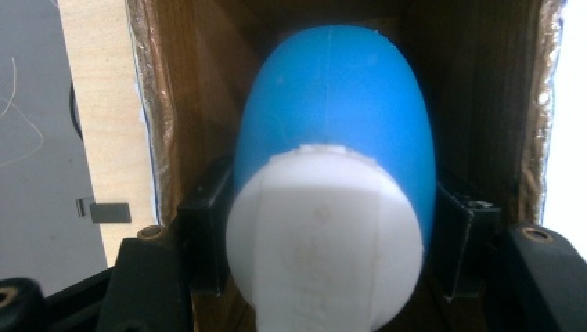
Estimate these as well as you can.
- Of the point at (544, 104) and the point at (76, 216), which has the smaller depth?
- The point at (544, 104) is closest.
- Quick check: how far is the point at (76, 216) from the point at (544, 104)? A rough figure will do.
- Around 141 cm.
- Would you say the point at (182, 79) lies more than 4 cm from where the camera is? Return a boolean.
- true
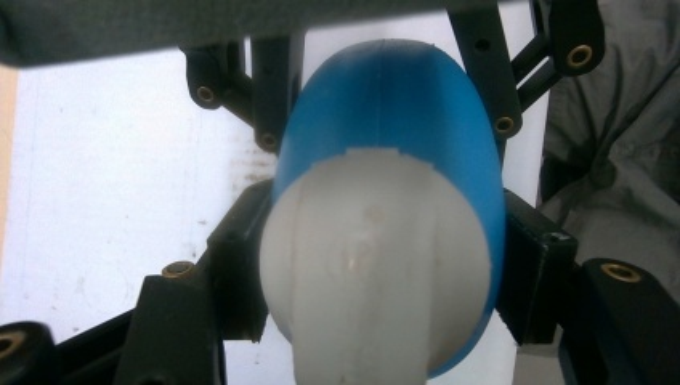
- Of the point at (262, 109) and the point at (74, 202), which has the smaller depth?
- The point at (262, 109) is closest.
- Quick check: how far is the point at (175, 109) from the point at (122, 292)? A rough figure will do.
- Around 18 cm.
- Would you say the point at (536, 52) lies more than 3 cm from where the camera is? Return a boolean.
- true
